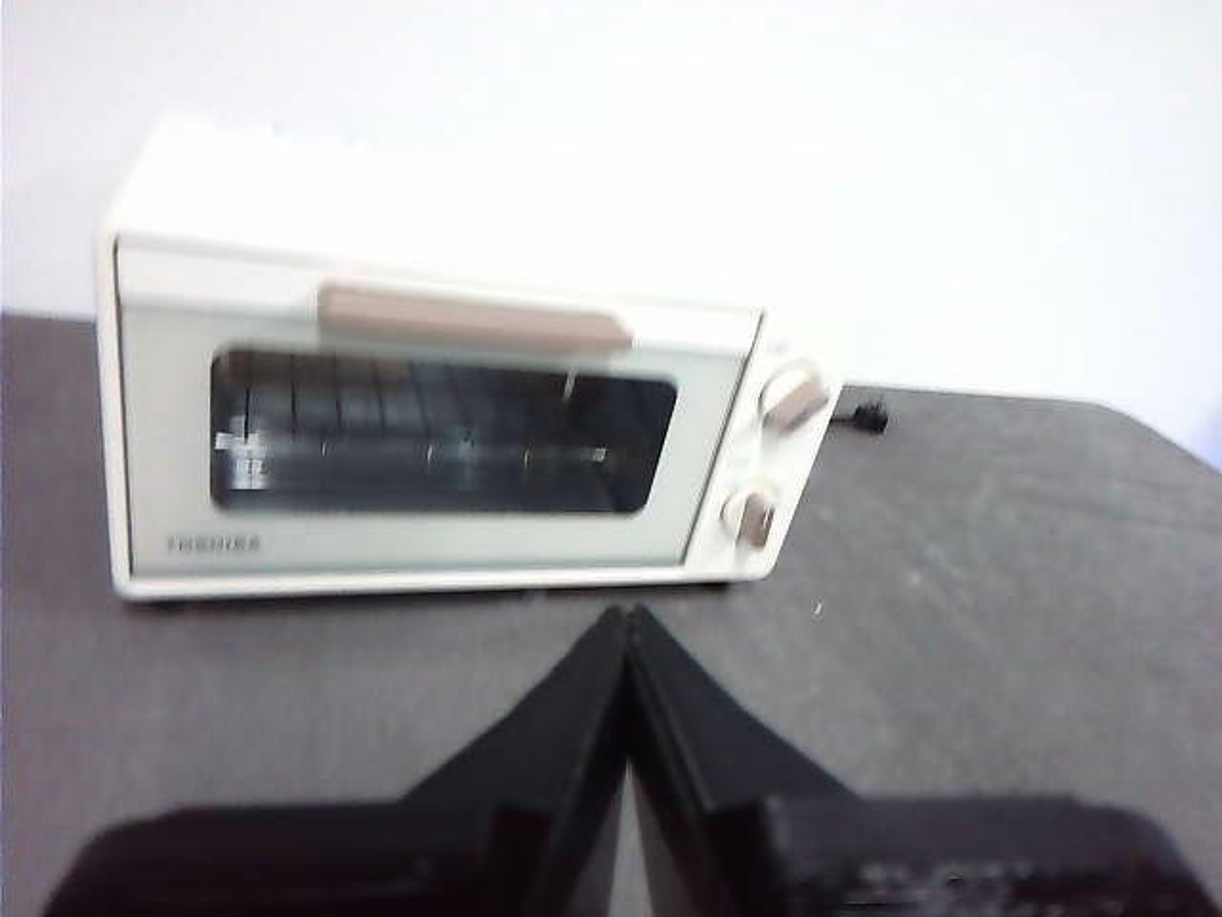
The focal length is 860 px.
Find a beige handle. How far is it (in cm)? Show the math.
Position in the image: (350, 310)
Endpoints: (319, 306), (631, 340)
Size in pixels = sqrt((631 - 319)^2 + (340 - 306)^2) = 314 px
Actual size ≈ 13.3 cm
Depth = focal length * actual size / size in pixels = 860 * 13.3 / 314 = 36.4 cm
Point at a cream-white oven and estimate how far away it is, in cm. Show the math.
Position in the image: (252, 428)
Endpoints: (101, 364), (837, 340)
Size in pixels = sqrt((837 - 101)^2 + (364 - 340)^2) = 736 px
Actual size ≈ 34.4 cm
Depth = focal length * actual size / size in pixels = 860 * 34.4 / 736 = 40.2 cm
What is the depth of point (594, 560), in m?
0.507
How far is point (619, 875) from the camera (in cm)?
37.9
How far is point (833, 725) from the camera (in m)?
0.486
